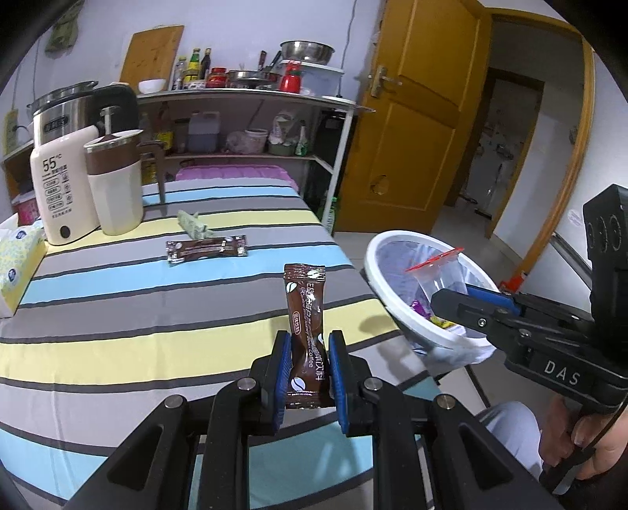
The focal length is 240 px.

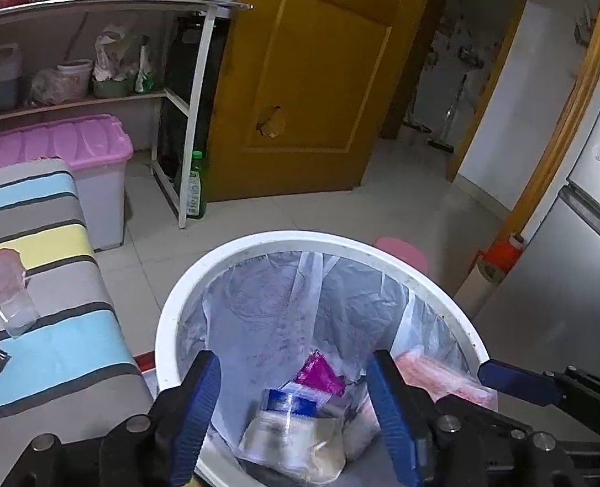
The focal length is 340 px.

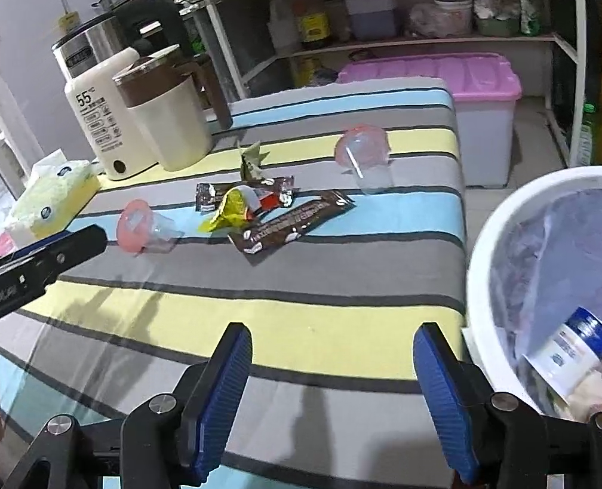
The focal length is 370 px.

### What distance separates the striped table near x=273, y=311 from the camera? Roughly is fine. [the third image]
Around 22 cm.

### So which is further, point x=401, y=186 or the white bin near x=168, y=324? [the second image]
I'd go with point x=401, y=186.

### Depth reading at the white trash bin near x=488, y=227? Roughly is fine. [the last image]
I'd say 21 cm.

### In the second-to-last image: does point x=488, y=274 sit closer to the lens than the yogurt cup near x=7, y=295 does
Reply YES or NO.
NO

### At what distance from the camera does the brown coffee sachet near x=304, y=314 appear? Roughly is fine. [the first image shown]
Somewhere near 13 cm.

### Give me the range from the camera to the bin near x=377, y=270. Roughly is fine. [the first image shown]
Maybe 29 cm.

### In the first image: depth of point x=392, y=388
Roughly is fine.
7 cm from the camera.

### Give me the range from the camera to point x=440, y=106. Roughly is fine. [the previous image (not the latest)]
307 cm or so.

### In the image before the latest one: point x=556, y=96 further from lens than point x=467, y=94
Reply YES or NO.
NO

